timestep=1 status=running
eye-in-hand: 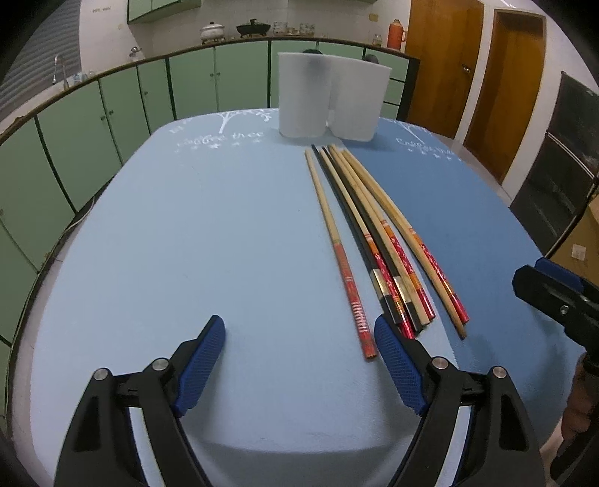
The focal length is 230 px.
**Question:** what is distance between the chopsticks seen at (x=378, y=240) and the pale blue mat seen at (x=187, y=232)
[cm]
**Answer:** 14.9 centimeters

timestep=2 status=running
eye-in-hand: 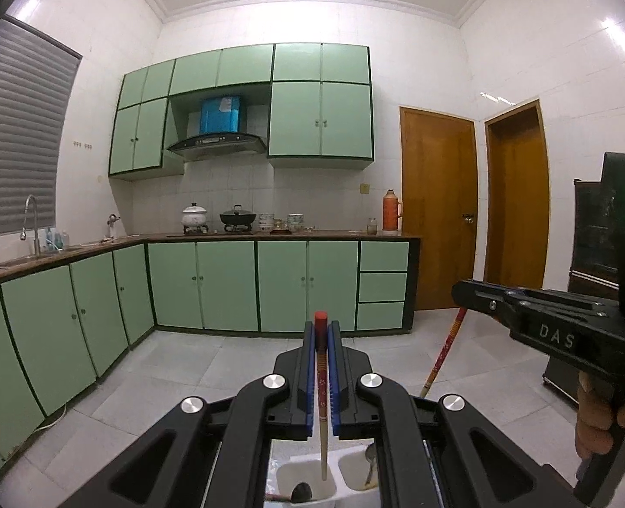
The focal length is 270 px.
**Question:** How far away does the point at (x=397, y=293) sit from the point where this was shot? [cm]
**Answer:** 192.5 centimeters

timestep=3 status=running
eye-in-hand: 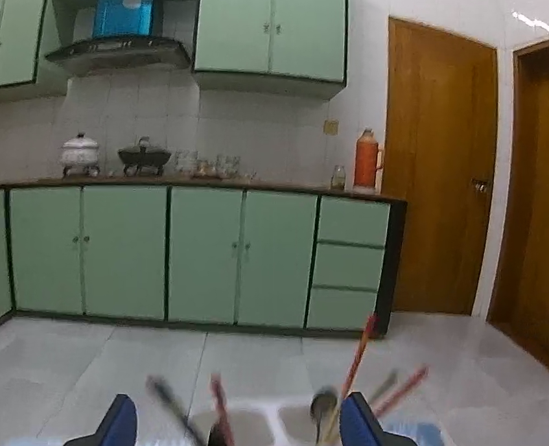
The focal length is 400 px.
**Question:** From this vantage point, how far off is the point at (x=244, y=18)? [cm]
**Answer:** 190.5 centimeters

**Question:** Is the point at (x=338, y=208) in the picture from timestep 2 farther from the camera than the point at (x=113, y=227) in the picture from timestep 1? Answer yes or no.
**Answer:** yes

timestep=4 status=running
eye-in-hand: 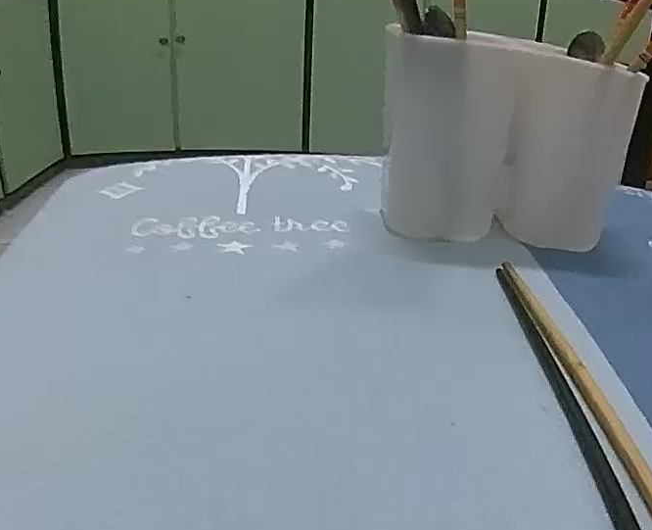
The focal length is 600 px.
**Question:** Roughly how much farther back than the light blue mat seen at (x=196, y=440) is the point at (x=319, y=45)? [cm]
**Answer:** 172.2 centimeters

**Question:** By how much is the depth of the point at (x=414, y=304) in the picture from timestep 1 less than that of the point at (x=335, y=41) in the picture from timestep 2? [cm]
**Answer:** 194.7 centimeters

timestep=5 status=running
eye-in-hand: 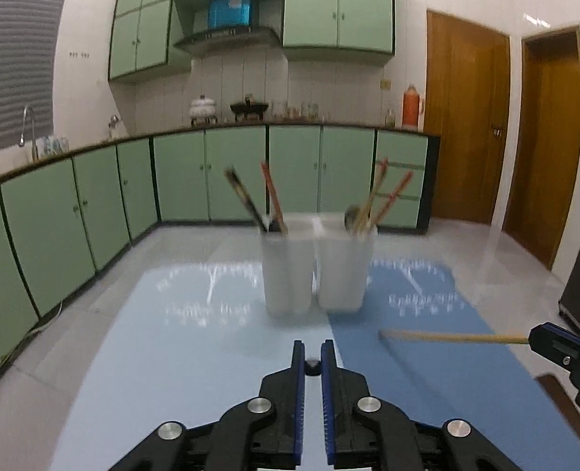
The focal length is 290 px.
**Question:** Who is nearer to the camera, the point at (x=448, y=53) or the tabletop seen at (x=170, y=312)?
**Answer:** the tabletop seen at (x=170, y=312)

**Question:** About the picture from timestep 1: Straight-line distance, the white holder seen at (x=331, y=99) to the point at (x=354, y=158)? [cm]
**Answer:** 9.8 centimeters

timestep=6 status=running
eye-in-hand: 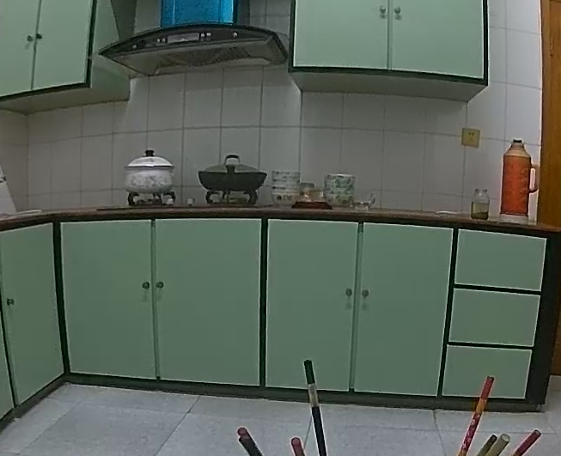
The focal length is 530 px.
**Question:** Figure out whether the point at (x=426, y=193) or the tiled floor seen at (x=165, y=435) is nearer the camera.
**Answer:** the tiled floor seen at (x=165, y=435)

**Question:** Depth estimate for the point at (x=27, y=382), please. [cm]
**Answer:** 191.9 centimeters

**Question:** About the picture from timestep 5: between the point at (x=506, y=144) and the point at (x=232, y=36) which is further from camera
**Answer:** the point at (x=506, y=144)

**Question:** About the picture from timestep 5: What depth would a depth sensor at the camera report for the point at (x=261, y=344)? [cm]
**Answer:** 34.1 centimeters

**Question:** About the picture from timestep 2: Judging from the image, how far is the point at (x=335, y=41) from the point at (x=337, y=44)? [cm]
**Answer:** 57.8 centimeters

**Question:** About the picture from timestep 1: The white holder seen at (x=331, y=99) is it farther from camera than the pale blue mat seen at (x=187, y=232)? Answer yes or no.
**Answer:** yes

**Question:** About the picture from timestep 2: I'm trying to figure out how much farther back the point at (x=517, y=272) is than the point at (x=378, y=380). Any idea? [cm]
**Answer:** 190.7 centimeters

